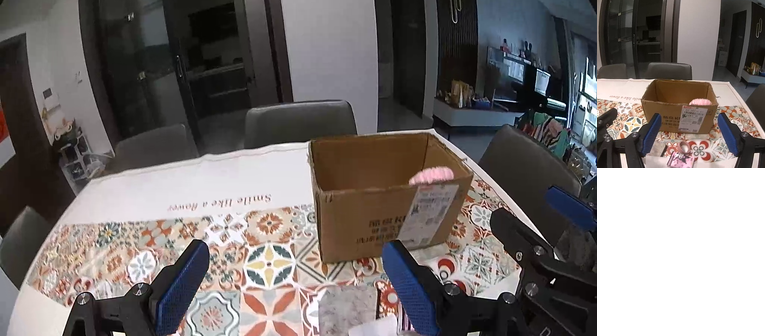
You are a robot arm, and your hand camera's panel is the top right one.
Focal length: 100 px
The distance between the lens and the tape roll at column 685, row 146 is 0.296 m.
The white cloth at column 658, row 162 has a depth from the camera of 0.235 m.
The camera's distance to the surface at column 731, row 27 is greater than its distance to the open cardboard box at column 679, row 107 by 2.574 m.
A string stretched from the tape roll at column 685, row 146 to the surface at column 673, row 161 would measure 0.083 m.
